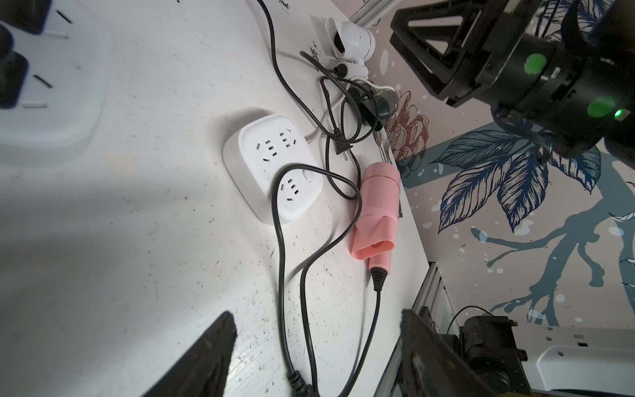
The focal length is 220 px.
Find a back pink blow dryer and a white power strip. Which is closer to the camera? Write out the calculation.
Back pink blow dryer: at (375, 226), depth ≈ 31.1 cm
White power strip: at (268, 145), depth ≈ 21.5 cm
Comparison: 21.5 < 31.1
Closer: white power strip
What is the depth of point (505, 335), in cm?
31.9
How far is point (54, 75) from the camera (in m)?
0.112
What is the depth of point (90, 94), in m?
0.121
